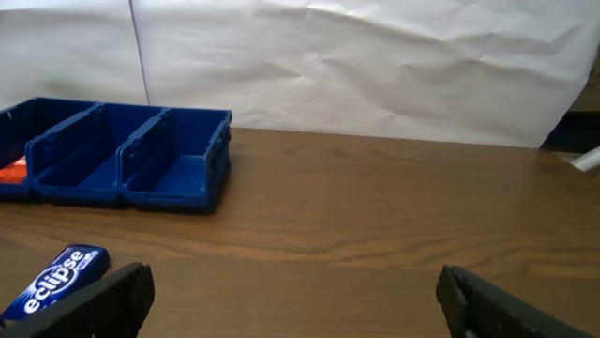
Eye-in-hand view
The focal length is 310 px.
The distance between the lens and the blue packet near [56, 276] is two hundred thirty-nine millimetres.
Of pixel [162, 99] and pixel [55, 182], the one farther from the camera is pixel [162, 99].
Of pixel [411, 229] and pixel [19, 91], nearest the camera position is pixel [411, 229].
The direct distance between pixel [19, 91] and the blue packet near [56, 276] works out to five hundred twenty-six millimetres.
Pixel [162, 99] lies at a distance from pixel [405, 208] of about four hundred sixty-five millimetres.
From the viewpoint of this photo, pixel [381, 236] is three hundred fifty millimetres away.
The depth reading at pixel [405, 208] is three hundred ninety-eight millimetres.
